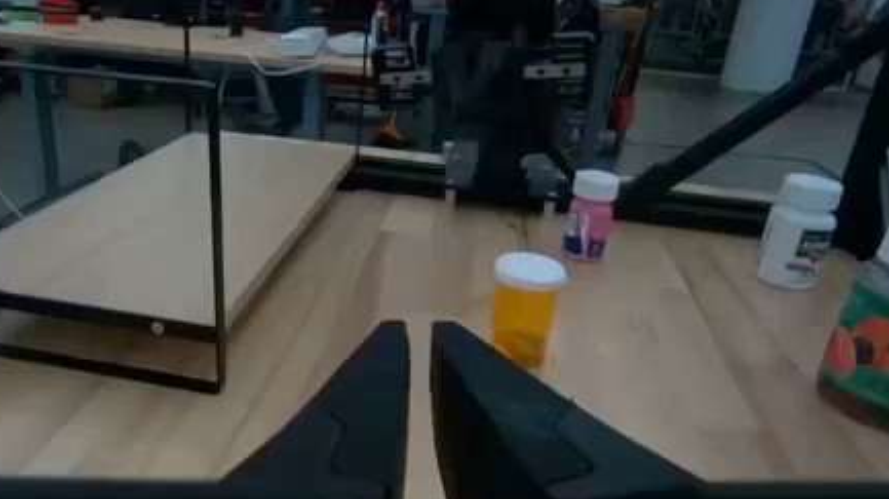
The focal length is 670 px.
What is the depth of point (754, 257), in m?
0.65
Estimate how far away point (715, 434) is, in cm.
38.8
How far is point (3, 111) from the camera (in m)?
4.34
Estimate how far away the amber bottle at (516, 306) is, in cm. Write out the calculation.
True size ≈ 3.8 cm
Edges: (493, 301), (553, 316)
Size in pixels = √((553 - 493)² + (316 - 301)²) = 62 px
Depth = focal length × true size / size in pixels = 670 × 3.8 / 62 = 41.1 cm
